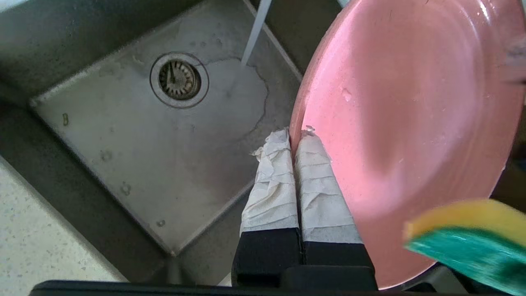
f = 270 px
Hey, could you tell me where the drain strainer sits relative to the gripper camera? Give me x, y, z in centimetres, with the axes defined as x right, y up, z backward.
(-17.9, 16.2, -56.1)
